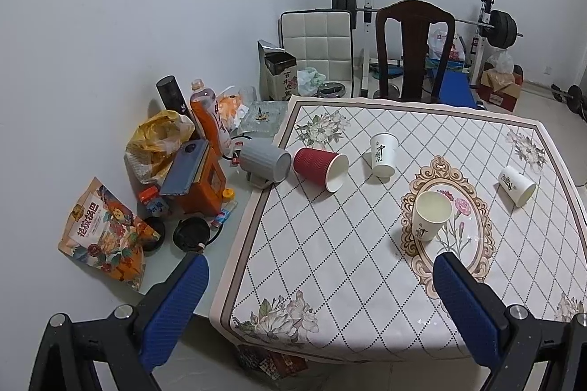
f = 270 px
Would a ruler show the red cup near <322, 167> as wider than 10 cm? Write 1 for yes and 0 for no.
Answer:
0
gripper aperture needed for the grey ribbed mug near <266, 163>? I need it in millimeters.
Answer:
roughly 120 mm
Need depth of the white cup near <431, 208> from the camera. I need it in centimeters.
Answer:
roughly 46.4 cm
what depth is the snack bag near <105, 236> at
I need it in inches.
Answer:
roughly 15.8 in
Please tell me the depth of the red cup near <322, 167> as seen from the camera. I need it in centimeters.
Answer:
roughly 56.2 cm
